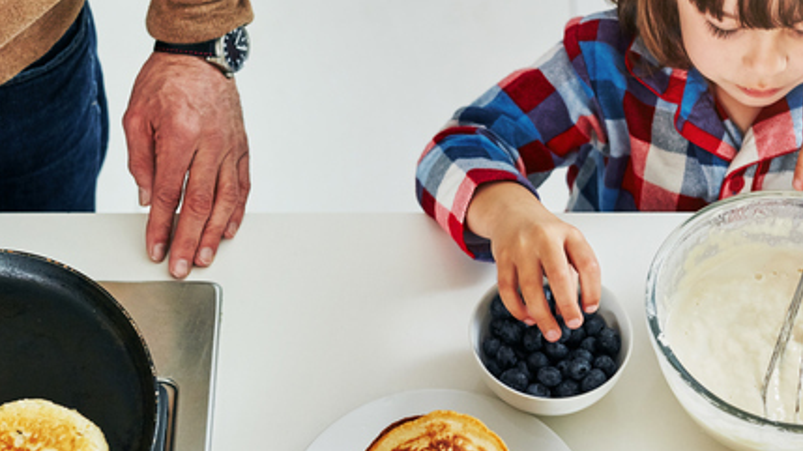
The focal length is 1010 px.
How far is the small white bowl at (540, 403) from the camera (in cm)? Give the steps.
Endpoints: (469, 344), (634, 345)
Physical span ~ 16.3 cm
Apparent span = sqrt((634 - 469)**2 + (345 - 344)**2) = 165 px
Depth = focal length * physical span / apparent span = 1010 * 16.3 / 165 = 99.8 cm
